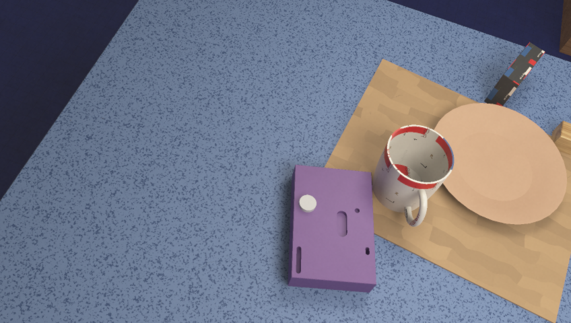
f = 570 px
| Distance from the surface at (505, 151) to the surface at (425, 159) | 165 millimeters |
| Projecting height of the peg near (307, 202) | 6 millimeters |
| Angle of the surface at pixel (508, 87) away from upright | 0° |
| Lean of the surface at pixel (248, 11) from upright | 90° |
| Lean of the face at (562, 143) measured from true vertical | 0° |
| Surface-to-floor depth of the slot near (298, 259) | 9 millimeters |
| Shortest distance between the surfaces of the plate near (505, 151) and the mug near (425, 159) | 15 millimeters |
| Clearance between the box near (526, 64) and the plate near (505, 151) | 8 millimeters |
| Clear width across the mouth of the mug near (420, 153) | 89 millimeters |
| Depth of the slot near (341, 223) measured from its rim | 7 millimeters |
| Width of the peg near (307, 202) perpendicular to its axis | 24 millimeters |
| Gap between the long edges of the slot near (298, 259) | 6 millimeters |
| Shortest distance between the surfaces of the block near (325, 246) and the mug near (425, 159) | 6 millimeters |
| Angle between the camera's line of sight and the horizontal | 58° |
